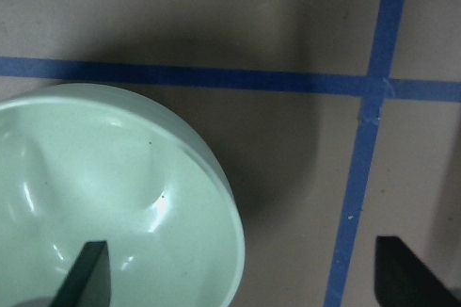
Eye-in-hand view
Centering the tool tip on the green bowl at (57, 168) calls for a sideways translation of 9.0 cm to the left.
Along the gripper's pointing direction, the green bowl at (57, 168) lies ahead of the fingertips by 6.9 cm.
